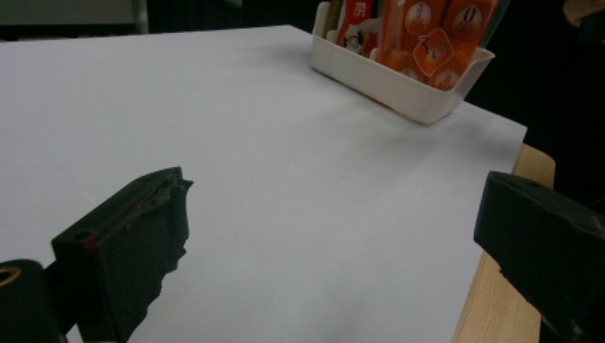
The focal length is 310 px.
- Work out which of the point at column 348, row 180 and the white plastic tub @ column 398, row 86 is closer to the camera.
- The nearer one is the point at column 348, row 180.
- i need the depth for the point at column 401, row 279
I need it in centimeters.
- The point at column 401, row 279 sits about 20 cm away.
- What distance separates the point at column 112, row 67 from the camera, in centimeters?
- That's 35 cm.
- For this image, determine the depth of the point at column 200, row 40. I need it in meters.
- Somewhere near 0.48 m.
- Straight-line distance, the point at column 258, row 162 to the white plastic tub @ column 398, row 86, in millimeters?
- Straight line: 230 mm.
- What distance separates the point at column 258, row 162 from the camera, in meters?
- The point at column 258, row 162 sits about 0.27 m away.
